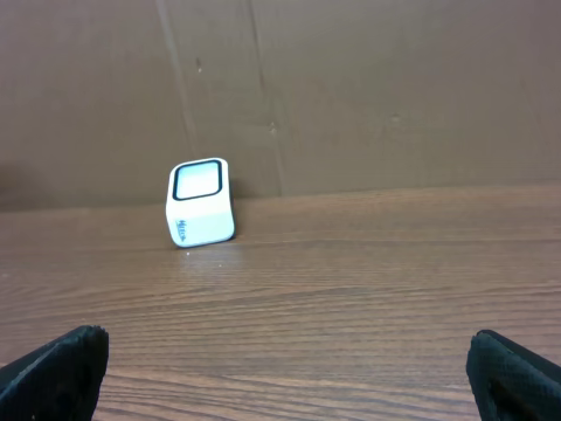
The point at (69, 218) to the point at (37, 176), how far, in cm? Roughly is fine. Say it as you would aloud. -> thirteen centimetres
The point at (496, 156) or the point at (69, 218): which one is nearer the camera? -> the point at (496, 156)
Is the point at (15, 302) farther from the camera than the point at (314, 297), or is it the other way around? -> the point at (15, 302)
For this image, determine the depth of the point at (102, 62). (Unit: cm) Roughly is fine. Say it as you would aloud. -> sixty-two centimetres
